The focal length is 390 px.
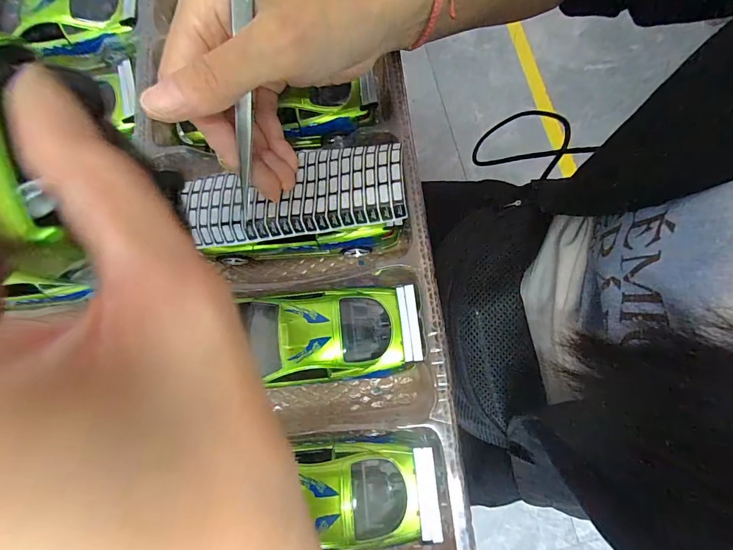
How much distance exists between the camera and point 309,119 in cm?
24.7

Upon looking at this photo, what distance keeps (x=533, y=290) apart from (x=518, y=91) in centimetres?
98.7

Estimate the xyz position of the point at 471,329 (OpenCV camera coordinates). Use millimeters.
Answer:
(107, 56, 399)

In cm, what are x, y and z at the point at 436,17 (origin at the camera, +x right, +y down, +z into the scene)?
(3.8, -14.2, 21.7)

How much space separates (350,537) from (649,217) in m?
0.240

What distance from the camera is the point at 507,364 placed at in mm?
375

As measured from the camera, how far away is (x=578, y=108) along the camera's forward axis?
113.9 cm

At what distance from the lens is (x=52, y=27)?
25.8 centimetres

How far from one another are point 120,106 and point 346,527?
0.272m

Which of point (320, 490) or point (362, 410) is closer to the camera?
point (320, 490)

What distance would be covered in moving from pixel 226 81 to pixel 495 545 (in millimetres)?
1053

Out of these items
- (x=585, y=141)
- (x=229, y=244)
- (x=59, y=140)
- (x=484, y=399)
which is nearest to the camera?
(x=59, y=140)

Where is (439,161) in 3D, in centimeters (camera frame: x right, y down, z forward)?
(20.6, -31.7, 110.6)

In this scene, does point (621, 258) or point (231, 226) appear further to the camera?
point (621, 258)

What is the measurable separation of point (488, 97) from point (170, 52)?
3.733 ft

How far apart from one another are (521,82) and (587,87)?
0.604ft

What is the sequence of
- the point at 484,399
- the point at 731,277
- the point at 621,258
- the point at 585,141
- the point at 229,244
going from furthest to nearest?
the point at 585,141 > the point at 484,399 > the point at 621,258 > the point at 229,244 > the point at 731,277

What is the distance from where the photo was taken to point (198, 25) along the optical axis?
6.42 inches

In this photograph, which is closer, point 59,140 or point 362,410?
point 59,140

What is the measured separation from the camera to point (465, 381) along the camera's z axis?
0.384 meters

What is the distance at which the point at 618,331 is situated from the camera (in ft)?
0.810

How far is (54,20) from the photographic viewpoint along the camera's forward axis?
10.12 inches

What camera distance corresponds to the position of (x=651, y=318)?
0.743 ft
